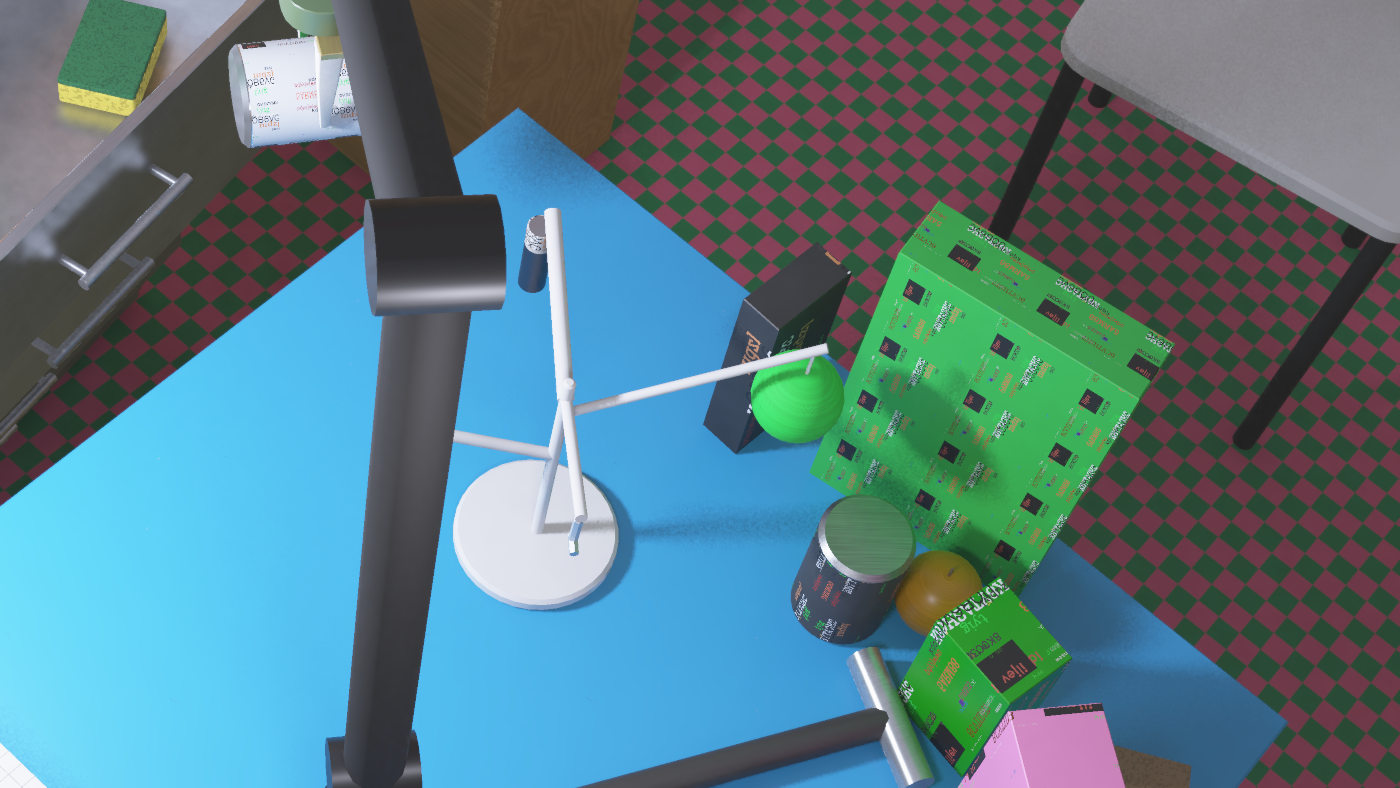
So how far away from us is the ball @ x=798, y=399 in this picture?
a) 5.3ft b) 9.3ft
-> a) 5.3ft
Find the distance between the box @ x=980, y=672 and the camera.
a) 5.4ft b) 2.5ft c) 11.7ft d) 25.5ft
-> a) 5.4ft
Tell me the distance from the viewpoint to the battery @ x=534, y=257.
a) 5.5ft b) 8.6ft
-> a) 5.5ft
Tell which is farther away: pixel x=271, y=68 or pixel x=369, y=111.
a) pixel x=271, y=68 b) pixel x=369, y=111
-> a) pixel x=271, y=68
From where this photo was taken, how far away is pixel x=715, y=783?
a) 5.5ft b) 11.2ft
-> a) 5.5ft
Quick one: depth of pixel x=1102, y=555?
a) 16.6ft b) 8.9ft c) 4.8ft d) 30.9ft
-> b) 8.9ft
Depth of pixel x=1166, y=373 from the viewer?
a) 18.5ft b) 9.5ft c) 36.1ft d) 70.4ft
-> b) 9.5ft
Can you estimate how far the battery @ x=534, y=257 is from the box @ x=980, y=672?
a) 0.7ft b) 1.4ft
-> b) 1.4ft
